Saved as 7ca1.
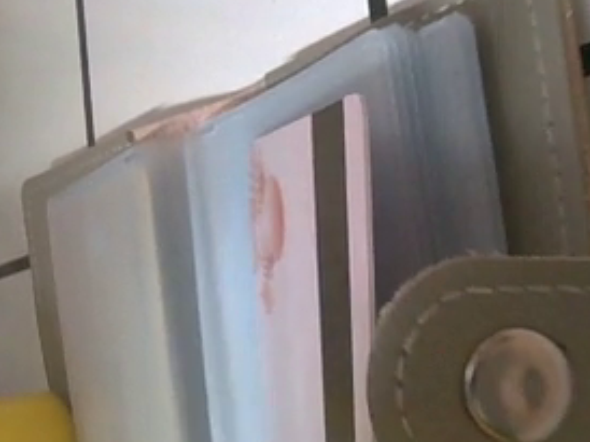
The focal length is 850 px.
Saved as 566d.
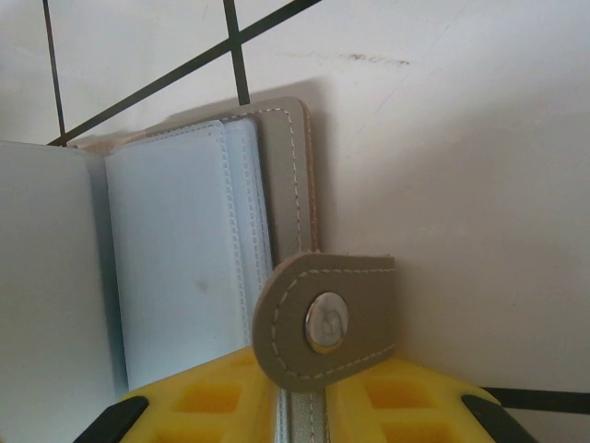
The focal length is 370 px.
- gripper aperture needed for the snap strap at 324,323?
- 2.4 centimetres
